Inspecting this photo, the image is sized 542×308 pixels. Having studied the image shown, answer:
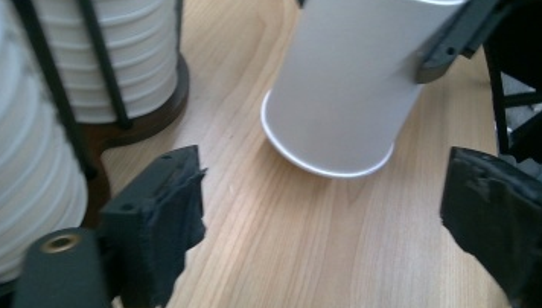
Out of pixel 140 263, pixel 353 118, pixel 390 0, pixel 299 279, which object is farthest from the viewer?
pixel 299 279

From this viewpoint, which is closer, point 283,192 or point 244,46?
point 283,192

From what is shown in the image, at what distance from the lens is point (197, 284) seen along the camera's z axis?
17.8 centimetres

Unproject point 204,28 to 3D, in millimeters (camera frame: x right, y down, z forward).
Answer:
(-57, -109, 291)

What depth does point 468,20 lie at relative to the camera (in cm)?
12.7

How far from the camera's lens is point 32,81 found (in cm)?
12.0

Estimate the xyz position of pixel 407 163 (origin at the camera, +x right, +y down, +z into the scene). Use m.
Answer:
(0.110, 0.008, 0.260)

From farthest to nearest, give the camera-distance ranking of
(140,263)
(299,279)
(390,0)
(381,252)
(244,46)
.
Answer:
(244,46), (381,252), (299,279), (390,0), (140,263)

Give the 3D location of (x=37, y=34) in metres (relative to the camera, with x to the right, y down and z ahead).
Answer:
(-0.077, -0.040, 0.113)

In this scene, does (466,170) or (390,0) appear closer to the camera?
(466,170)

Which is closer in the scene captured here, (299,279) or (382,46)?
(382,46)

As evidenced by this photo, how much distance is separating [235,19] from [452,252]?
265 mm

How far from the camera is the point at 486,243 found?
0.07 m

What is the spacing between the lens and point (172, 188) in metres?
0.08

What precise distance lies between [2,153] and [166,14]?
10.8cm

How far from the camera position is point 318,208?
0.22m

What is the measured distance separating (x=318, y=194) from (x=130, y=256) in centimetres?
17.1

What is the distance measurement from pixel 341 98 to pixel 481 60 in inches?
12.45

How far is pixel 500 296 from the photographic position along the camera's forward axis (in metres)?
0.21

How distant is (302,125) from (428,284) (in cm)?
13.4

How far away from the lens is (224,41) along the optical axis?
28.8cm

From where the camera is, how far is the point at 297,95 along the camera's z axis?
0.574 feet

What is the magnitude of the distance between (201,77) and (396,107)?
156 mm
